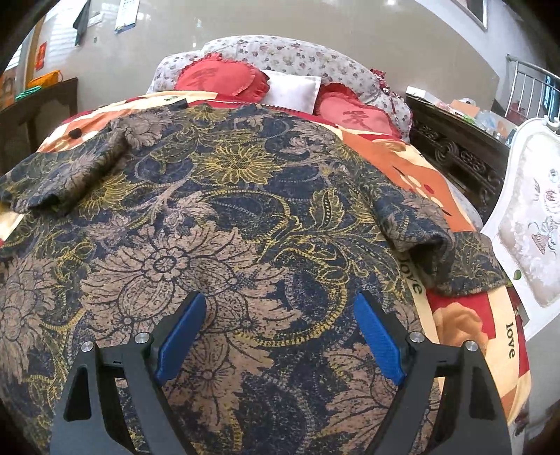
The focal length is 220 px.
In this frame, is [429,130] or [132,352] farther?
[429,130]

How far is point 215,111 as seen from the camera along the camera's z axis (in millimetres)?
283

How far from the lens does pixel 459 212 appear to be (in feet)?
1.16

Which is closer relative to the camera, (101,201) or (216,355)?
(216,355)

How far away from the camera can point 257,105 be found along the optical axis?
1.000 ft

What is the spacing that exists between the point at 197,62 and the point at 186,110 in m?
0.71

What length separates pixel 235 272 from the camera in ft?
0.46

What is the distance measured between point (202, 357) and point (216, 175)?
0.17 m

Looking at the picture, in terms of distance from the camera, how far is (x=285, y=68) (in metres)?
0.74

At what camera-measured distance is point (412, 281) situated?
0.19 meters

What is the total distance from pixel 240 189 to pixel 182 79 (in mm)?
825

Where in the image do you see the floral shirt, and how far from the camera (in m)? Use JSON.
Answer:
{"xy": [224, 224], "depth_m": 0.168}

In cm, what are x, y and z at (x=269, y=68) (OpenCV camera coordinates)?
(-4.8, -72.9, 73.9)

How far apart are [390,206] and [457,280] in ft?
0.46

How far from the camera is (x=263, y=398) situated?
0.08m

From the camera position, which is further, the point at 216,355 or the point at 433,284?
the point at 433,284

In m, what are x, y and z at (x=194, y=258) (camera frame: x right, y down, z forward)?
(-0.059, 0.016, 0.140)

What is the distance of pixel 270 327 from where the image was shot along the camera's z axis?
11.5cm
